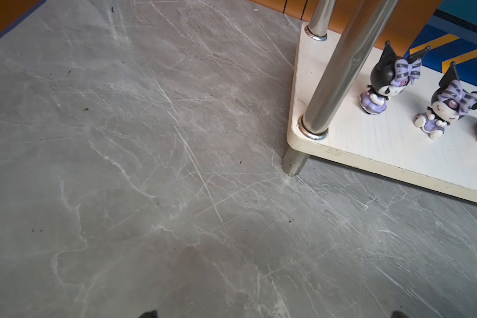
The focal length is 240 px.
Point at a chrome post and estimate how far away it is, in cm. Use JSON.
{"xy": [368, 22], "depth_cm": 14.1}
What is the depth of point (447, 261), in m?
0.28
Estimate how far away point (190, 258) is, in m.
0.20
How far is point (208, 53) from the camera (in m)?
0.34
